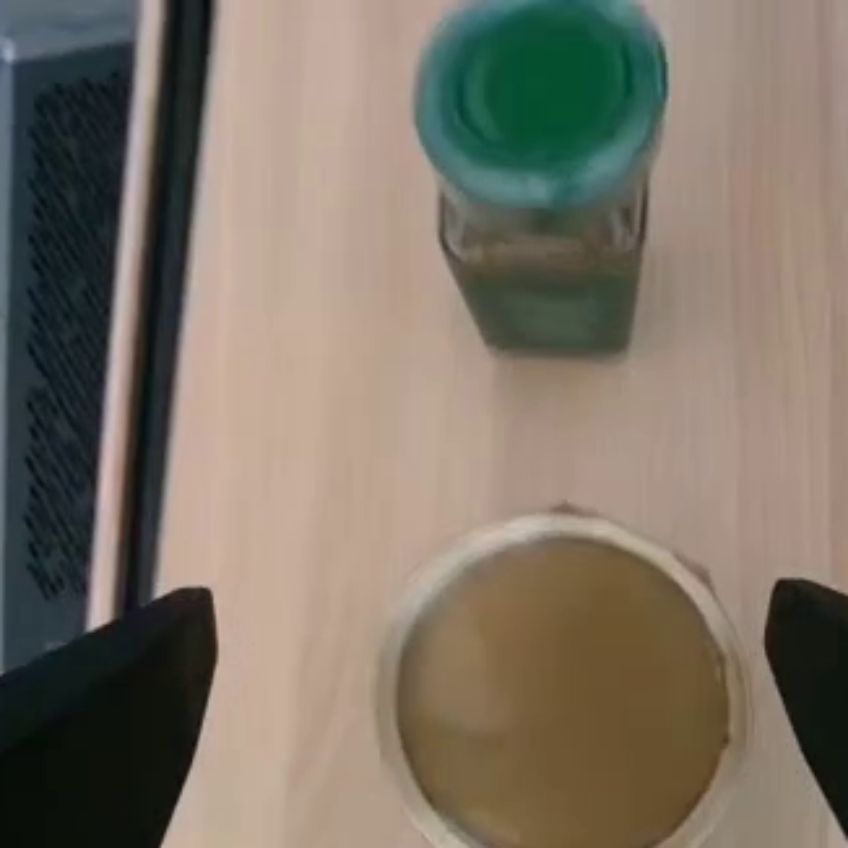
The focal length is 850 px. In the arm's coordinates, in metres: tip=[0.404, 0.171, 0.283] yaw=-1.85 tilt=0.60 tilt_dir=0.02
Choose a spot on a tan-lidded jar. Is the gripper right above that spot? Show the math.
Tan-lidded jar: pixel (560, 690)
Going straight down, the gripper lands at: (522, 629)
Error right in the picture ≈ 0.006 m
Error up in the picture ≈ -0.009 m
Picture right, in the arm's axes = (cos(yaw), sin(yaw)) = (cos(-1.85), sin(-1.85)) = (-0.276, -0.961)
Picture up, in the arm's axes = (-sin(yaw), cos(yaw)) = (0.961, -0.276)
Move = error right × picture right + error up × picture up = 0.006 × (-0.276, -0.961) + (-0.009) × (0.961, -0.276) = (-0.010, -0.003) m
Target = tip + move = (0.404, 0.171) + (-0.010, -0.003) = (0.394, 0.168) m
Distance to move = √((-0.010)² + (-0.003)²) = 0.010 m
Lined up (within 0.02 m)? 0.010 < 0.02, so yes
